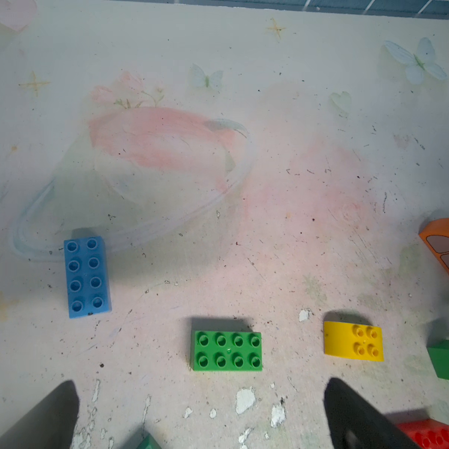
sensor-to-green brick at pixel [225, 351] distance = 224 mm
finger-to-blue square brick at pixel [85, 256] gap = 164 mm
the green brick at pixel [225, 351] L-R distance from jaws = right: 21 mm
